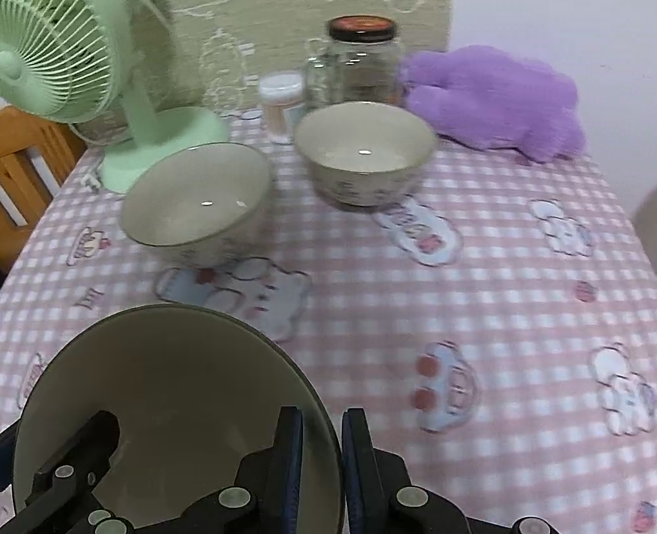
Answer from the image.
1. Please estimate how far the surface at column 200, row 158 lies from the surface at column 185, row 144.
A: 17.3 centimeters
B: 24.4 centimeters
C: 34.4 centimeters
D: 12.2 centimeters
D
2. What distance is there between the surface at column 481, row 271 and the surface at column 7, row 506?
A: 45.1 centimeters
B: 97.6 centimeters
A
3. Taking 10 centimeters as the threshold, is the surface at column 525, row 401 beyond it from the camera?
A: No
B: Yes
B
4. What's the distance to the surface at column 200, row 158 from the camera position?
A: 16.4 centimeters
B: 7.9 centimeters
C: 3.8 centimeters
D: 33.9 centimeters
D
